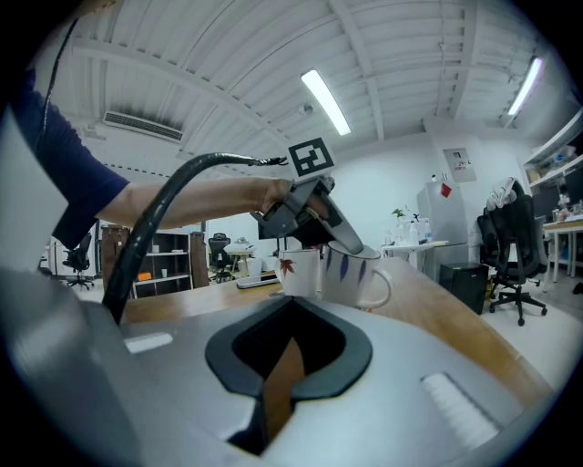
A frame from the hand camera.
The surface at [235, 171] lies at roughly 355.7 centimeters from the camera.
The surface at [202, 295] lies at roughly 31.9 centimeters from the camera.
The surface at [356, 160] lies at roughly 253.0 centimeters from the camera.
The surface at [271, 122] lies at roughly 212.1 centimeters from the camera.
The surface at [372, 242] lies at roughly 229.4 centimeters from the camera.
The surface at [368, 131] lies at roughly 222.5 centimeters from the camera.
